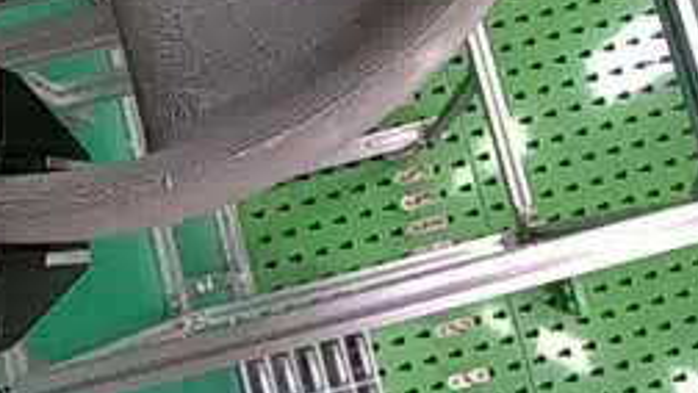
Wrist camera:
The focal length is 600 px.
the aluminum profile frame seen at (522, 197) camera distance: 69.8 cm
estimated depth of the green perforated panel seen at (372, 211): 115.4 cm
